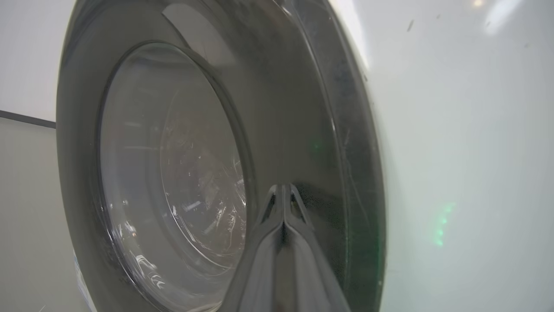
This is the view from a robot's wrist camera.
- How far is pixel (80, 27) from where the picture was taken, in centimeters?
- 19.3 cm.
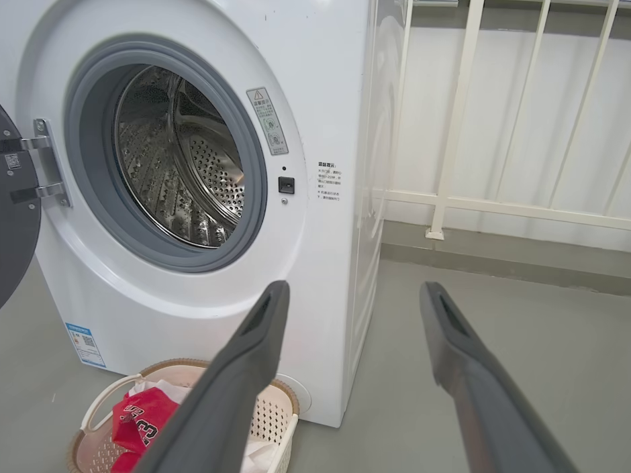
- How far is pixel (230, 187) from where the picture was taken, in centimeters?
- 83.3 cm.
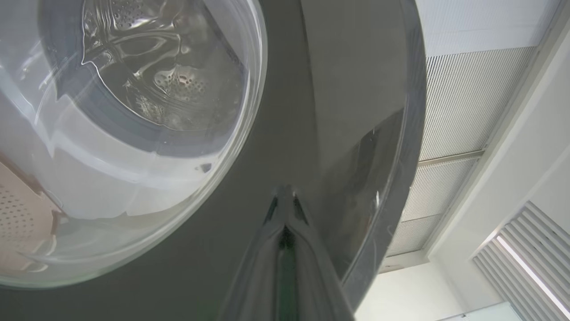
- How far is pixel (458, 200) from where the picture was taken, in centimeters?
- 200.8 cm.
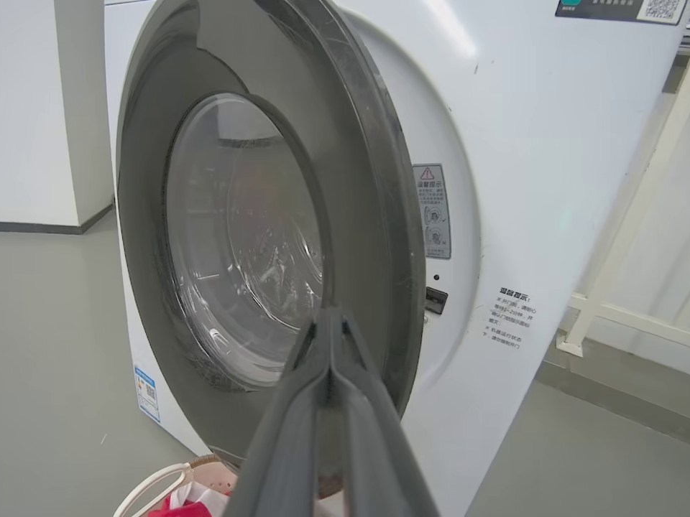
- How far is pixel (203, 343) from where the picture was taken, in centimeters?
- 45.2 cm.
